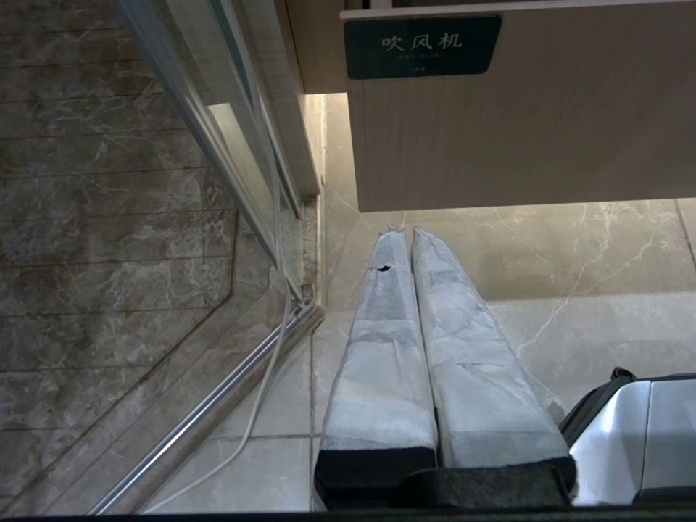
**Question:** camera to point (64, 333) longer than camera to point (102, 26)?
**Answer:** No

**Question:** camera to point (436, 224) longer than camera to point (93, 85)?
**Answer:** No

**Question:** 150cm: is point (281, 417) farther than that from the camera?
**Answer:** No

